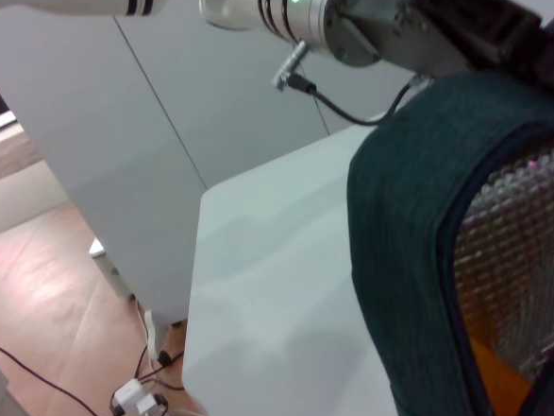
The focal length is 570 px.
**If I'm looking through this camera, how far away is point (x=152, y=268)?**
172 cm

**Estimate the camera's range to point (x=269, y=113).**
146 cm

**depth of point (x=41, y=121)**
149 cm

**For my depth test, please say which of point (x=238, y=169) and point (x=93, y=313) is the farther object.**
point (x=93, y=313)

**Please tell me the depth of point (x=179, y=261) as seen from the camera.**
170 cm

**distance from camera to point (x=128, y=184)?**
157 cm

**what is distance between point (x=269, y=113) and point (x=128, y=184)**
44 cm

